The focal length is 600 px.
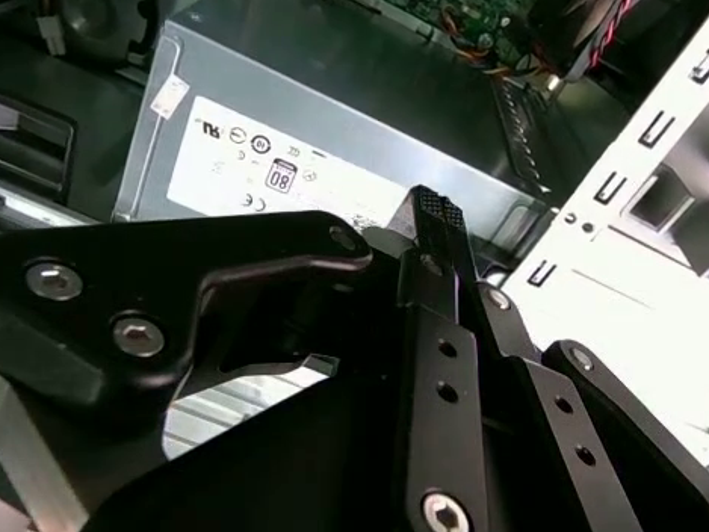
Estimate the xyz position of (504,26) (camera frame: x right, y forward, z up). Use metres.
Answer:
(0.077, 0.303, 0.124)

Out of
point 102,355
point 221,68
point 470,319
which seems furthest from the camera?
point 221,68

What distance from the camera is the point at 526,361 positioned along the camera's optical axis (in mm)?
101

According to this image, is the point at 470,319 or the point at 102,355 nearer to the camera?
the point at 102,355

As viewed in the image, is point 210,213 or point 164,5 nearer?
point 210,213

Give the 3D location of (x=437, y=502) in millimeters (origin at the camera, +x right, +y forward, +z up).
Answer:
(9, 65, -26)

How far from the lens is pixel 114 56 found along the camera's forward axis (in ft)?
1.130

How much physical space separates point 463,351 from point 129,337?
0.049 metres

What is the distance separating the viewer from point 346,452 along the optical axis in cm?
7.7

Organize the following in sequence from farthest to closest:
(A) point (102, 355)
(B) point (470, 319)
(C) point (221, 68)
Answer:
(C) point (221, 68) > (B) point (470, 319) > (A) point (102, 355)

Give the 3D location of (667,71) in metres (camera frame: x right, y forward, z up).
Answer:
(0.088, 0.163, 0.055)

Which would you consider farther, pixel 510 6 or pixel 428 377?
pixel 510 6

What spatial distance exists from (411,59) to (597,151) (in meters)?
0.116

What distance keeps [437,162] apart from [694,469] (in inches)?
5.11

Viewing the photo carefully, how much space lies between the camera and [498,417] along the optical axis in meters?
0.099

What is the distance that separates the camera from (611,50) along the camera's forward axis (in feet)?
0.575

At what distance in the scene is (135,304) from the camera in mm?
78

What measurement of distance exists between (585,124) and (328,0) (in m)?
0.135

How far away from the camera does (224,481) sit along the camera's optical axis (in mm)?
67

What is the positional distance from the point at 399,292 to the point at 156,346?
0.160ft

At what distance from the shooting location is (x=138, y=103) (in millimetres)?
336

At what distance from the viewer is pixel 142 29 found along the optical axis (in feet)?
1.102

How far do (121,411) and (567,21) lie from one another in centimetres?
22.1
